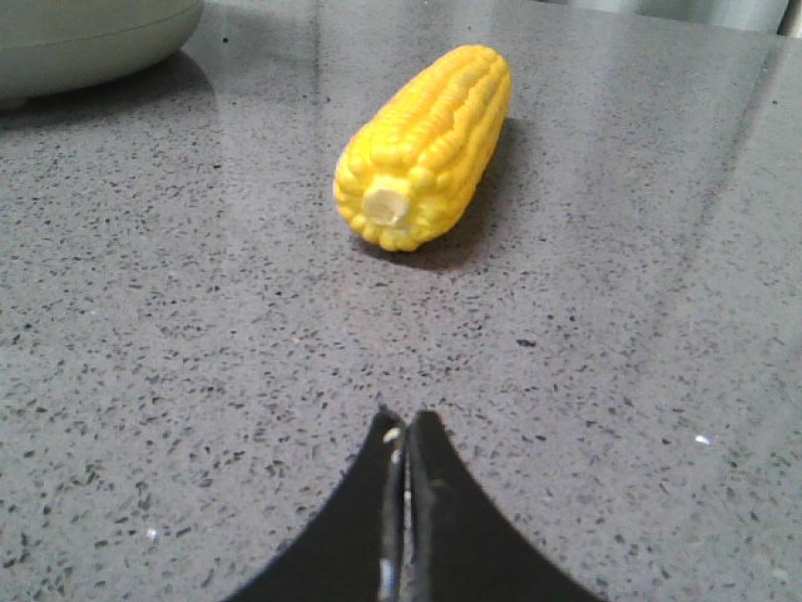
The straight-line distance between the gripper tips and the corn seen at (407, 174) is 112 millimetres.
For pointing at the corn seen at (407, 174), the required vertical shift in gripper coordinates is up.
